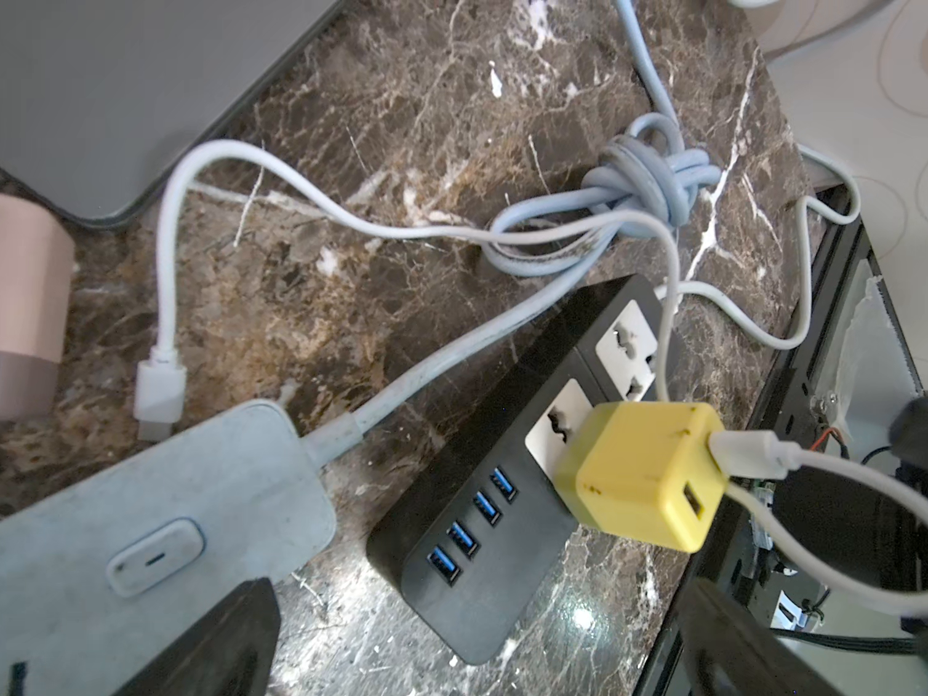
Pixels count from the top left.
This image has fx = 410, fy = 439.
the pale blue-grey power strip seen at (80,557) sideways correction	85 mm left
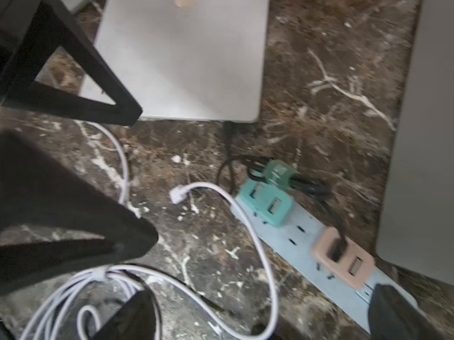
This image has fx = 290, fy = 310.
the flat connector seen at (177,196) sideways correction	91 mm left
